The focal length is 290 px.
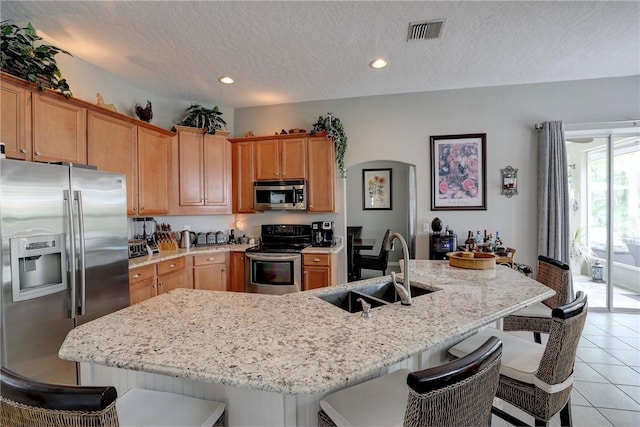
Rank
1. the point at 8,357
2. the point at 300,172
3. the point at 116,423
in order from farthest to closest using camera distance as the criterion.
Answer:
the point at 300,172
the point at 8,357
the point at 116,423

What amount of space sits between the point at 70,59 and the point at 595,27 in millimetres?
4860

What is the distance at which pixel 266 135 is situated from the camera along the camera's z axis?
428 centimetres

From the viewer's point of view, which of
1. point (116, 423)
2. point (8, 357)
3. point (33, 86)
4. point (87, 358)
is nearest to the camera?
point (116, 423)

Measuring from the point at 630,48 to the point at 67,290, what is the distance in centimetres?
540

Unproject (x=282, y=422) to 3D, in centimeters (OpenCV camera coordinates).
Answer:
(-14, 76, 105)

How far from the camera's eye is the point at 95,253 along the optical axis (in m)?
2.18

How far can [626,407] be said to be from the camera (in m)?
2.07

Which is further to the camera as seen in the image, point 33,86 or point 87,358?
point 33,86

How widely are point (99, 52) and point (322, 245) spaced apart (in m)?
3.18

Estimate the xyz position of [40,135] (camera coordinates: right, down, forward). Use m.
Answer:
(-2.13, -0.59, 2.19)

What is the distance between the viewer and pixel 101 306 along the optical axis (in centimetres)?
225

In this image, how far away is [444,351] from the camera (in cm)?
161

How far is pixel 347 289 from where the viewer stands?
1.80 m

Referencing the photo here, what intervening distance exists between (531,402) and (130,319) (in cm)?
193

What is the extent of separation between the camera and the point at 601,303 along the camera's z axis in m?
3.88

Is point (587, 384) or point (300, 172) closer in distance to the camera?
point (587, 384)

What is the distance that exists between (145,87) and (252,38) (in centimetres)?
191

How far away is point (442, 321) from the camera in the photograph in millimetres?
1266

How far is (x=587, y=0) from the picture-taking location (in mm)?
2146

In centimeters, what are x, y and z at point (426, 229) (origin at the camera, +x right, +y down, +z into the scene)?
(147, 22, 397)

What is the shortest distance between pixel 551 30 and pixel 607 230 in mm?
2877
